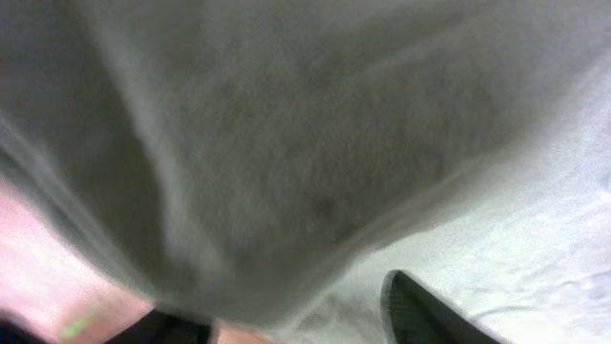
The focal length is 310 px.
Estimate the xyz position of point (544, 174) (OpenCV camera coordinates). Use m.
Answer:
(0.138, 0.002, 0.175)

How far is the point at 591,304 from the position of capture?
0.18 meters

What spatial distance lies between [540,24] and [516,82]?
34 millimetres

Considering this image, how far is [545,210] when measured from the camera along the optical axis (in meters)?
0.18

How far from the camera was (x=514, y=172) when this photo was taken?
176 millimetres

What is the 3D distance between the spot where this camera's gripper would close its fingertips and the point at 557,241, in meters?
0.17

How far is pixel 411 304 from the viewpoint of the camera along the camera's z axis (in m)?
0.07

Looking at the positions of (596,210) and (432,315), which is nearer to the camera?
(432,315)

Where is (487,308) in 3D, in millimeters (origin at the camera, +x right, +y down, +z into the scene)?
(123, 91, 204)

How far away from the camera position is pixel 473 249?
0.651 ft

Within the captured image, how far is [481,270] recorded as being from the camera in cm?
20.0

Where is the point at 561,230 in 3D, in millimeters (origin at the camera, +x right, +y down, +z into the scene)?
(152, 35, 180)

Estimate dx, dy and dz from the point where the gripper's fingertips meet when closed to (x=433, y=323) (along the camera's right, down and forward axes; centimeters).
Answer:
(2.7, -0.4, -3.2)

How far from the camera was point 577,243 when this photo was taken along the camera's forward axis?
179 millimetres

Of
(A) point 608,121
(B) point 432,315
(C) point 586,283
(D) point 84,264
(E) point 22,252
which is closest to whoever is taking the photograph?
(B) point 432,315

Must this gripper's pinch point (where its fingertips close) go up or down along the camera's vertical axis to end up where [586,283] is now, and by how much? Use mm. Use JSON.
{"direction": "down", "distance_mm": 32}

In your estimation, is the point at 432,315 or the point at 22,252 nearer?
the point at 432,315

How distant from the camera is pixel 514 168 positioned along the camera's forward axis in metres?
0.17

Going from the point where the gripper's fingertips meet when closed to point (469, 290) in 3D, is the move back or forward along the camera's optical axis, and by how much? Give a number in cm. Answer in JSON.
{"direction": "forward", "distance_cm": 11.0}

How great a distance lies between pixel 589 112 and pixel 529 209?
2.37 inches

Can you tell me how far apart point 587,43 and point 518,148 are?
0.194 ft

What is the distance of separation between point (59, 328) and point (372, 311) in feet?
1.28

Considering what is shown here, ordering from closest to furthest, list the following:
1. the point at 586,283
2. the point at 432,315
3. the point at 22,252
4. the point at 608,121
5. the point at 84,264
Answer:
1. the point at 432,315
2. the point at 608,121
3. the point at 586,283
4. the point at 84,264
5. the point at 22,252

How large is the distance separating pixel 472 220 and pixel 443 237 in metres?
0.02

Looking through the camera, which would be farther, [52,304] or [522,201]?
[52,304]

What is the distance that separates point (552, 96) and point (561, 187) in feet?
0.17

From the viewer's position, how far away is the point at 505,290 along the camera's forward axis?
19.8cm
